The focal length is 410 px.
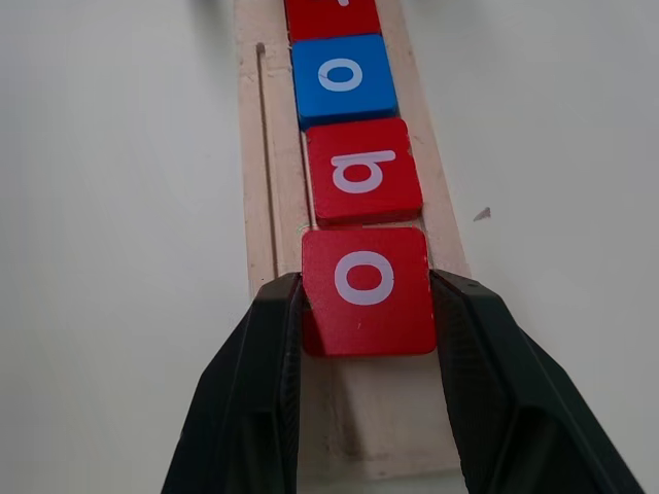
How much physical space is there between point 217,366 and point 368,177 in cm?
6.6

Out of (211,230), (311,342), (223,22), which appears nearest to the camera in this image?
(311,342)

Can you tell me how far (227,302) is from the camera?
112 millimetres

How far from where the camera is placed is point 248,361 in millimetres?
65

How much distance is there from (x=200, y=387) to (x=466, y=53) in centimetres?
13.5

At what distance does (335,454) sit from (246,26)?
0.432 ft

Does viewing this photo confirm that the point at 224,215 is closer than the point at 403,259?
No

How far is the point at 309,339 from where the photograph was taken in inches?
3.47

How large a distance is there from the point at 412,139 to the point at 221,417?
93 millimetres

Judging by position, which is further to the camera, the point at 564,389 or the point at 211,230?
the point at 211,230

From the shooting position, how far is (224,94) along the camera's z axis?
5.26 inches

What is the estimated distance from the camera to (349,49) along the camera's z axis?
12.5 cm

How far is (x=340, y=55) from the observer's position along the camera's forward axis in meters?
0.124

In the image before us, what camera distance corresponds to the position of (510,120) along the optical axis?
5.08 inches

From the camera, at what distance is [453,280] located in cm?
8.7

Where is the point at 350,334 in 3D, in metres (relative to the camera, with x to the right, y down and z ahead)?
(0.006, 0.019, 0.087)

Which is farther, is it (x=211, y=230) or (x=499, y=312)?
(x=211, y=230)

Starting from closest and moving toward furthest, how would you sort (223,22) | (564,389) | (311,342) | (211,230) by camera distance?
(564,389) → (311,342) → (211,230) → (223,22)

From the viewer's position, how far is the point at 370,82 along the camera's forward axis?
0.396ft

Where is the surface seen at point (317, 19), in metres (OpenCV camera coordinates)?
(-0.002, -0.073, 0.130)

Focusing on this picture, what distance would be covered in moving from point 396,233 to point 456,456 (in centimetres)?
5.3

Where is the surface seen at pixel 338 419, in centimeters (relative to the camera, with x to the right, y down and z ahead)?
(0.3, 4.1, 9.6)

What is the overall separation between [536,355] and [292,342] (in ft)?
0.134
